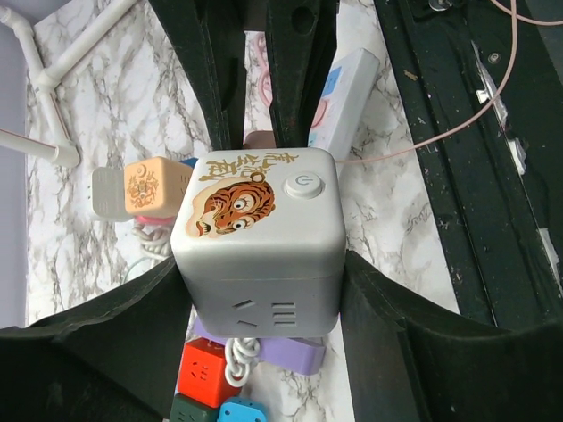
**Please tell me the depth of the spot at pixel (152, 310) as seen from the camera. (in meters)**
About 0.099m from the camera.

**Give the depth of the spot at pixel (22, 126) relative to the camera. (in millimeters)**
It's about 733mm away.

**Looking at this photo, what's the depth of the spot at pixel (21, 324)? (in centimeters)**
Looks like 63.3cm.

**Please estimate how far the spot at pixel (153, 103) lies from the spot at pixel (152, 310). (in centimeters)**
About 55.8cm apart.

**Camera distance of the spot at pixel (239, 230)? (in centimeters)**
About 10.9cm.

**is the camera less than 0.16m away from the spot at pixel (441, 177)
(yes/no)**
No.

